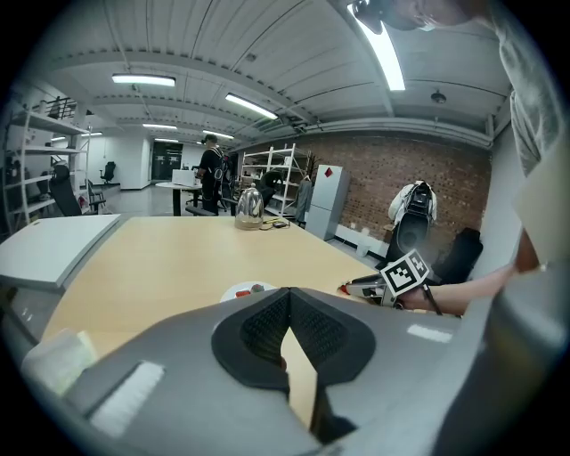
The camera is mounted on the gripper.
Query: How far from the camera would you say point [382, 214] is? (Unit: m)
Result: 2.262 meters
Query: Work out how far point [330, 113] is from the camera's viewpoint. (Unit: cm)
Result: 251.4 centimeters
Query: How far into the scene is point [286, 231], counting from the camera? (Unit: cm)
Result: 77.6 centimeters
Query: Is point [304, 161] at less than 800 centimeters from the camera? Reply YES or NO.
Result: YES
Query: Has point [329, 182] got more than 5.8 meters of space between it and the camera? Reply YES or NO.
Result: NO
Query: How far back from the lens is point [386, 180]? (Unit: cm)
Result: 213.5 centimeters
